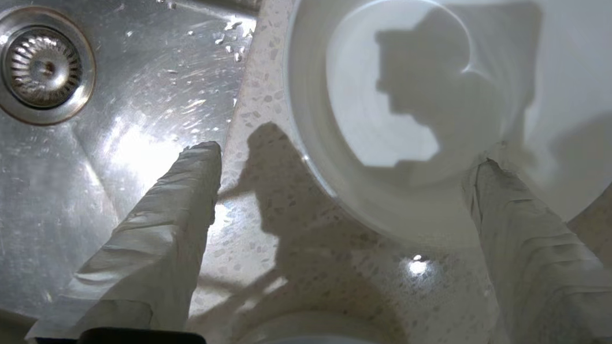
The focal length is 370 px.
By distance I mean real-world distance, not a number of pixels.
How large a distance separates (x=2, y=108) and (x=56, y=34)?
96 mm

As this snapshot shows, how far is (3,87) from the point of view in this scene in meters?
0.381

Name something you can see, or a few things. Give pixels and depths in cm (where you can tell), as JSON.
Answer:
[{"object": "speckled counter", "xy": [296, 252]}, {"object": "white bowl", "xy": [573, 62]}, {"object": "sink", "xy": [7, 205], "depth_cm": 39.4}]

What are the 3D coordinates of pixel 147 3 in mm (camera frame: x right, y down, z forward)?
(-159, -169, 375)

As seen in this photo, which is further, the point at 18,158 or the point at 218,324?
the point at 18,158

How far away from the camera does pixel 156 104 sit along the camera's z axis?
0.380 meters

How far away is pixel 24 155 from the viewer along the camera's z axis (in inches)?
15.32

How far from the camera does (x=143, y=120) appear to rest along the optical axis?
382mm

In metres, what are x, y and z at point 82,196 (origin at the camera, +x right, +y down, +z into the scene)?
(-0.236, 0.026, 0.388)

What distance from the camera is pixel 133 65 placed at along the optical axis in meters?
0.379

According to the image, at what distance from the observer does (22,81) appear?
1.249 ft

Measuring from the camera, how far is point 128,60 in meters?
0.379

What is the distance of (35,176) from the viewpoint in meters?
0.390

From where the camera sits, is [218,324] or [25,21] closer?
[218,324]

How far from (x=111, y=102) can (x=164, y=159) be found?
0.080m

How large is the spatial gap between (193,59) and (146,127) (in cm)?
8.4

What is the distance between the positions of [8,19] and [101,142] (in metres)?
0.148
